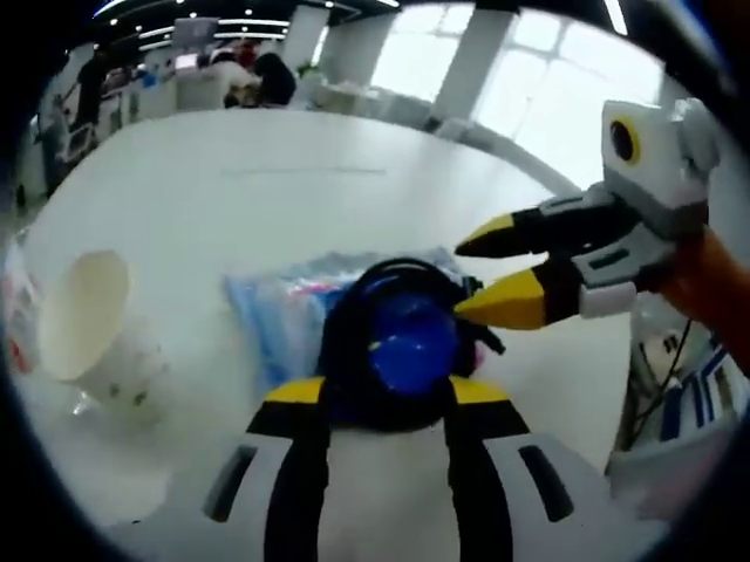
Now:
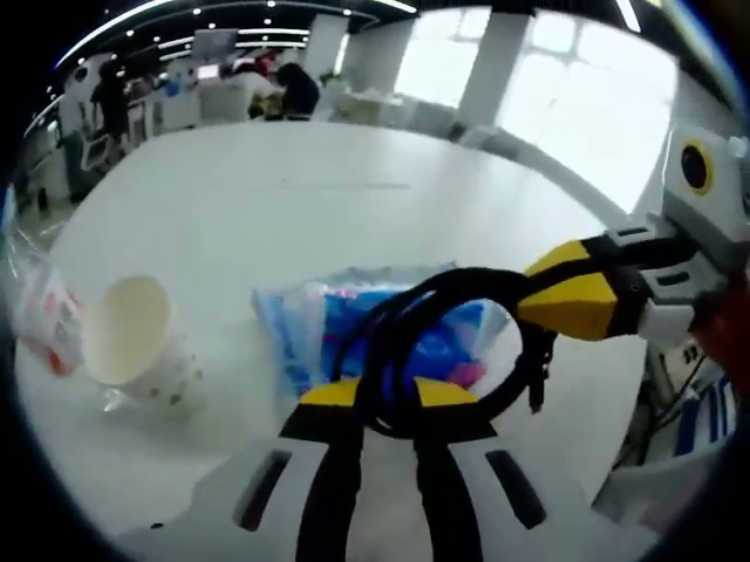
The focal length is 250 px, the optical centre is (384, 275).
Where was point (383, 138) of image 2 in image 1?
[360, 128]
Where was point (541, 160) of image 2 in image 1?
[516, 153]
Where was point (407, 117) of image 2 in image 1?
[383, 110]
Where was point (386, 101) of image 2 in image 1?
[362, 93]
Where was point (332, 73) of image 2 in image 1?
[309, 64]
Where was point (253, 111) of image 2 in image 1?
[229, 101]
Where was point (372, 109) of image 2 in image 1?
[347, 101]
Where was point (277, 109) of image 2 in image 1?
[253, 99]
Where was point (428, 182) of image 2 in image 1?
[405, 170]
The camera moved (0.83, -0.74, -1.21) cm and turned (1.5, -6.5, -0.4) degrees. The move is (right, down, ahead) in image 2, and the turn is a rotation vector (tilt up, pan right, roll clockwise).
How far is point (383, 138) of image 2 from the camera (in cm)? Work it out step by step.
Same point in image 1: (360, 128)
Lens distortion: too large to triangulate
Depth by eye ≈ 78.3 cm
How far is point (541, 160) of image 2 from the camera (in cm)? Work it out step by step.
Same point in image 1: (516, 153)
Lens distortion: too large to triangulate
Depth by eye ≈ 190.2 cm
